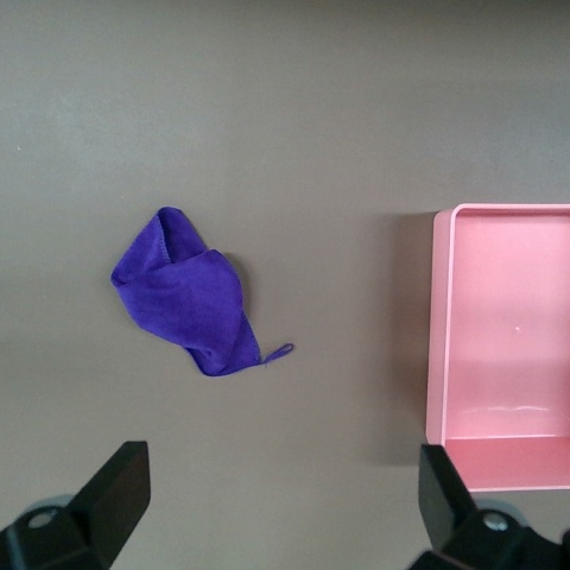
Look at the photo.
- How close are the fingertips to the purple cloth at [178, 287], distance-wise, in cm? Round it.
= 40
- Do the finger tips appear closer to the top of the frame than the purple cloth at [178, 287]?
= no
